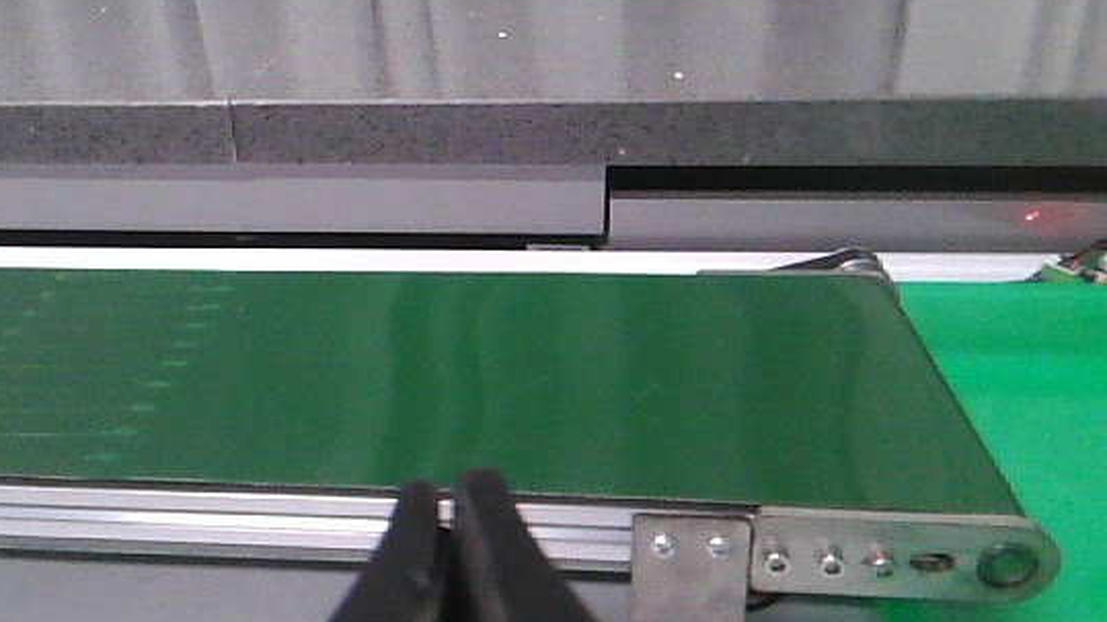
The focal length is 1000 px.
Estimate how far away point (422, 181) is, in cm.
60.2
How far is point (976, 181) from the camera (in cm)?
56.9
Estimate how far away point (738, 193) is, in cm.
58.8
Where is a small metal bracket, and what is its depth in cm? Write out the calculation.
Position in the image: (689, 557)
Opposite edges: (634, 601), (744, 606)
Size in the image = √((744 − 634)² + (606 − 601)²) = 110 px
Physical size ≈ 3.2 cm
Distance from the camera = focal length × physical size / size in the image = 1000 × 3.2 / 110 = 29.1 cm
